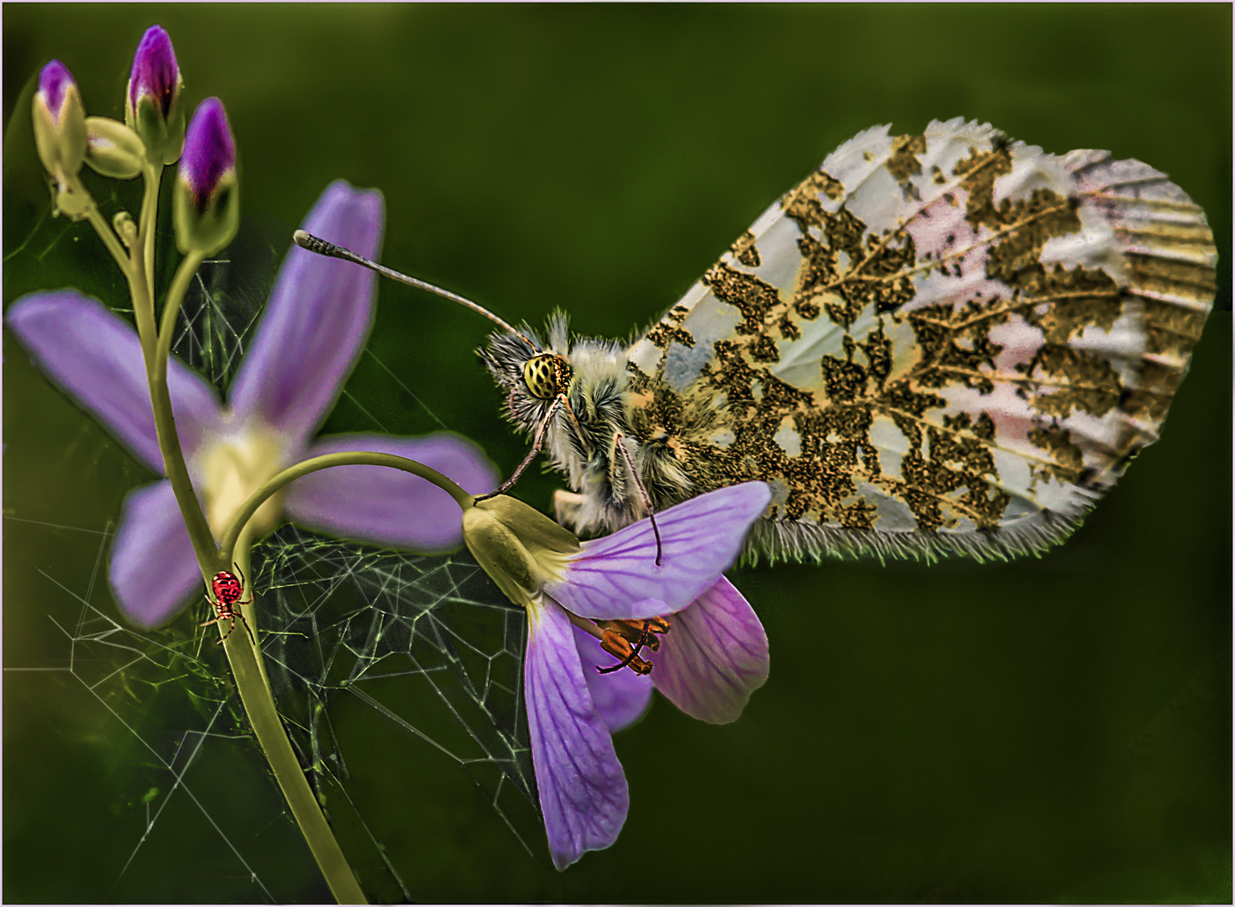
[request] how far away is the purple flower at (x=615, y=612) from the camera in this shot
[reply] 32 mm
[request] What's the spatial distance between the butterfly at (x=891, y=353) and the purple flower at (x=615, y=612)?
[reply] 15 mm
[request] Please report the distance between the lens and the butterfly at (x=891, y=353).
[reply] 37 mm
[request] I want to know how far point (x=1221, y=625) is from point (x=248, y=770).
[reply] 42 mm
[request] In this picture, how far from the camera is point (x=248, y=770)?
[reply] 41 mm
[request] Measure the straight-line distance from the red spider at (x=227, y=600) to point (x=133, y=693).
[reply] 9 mm
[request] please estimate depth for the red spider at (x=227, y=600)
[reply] 35 mm
